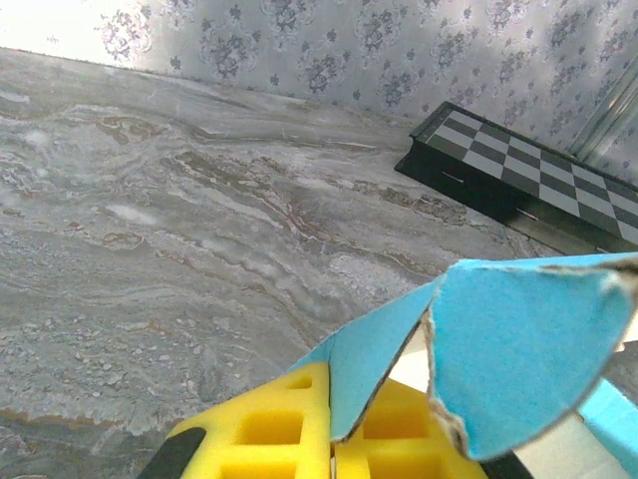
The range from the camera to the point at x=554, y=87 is 63.4 cm.
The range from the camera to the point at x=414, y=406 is 7.0 cm.
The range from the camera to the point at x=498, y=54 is 56.0 cm.
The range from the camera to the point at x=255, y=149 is 37.0 cm.
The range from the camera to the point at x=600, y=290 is 4.8 cm.
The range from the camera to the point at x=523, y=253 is 36.3 cm.
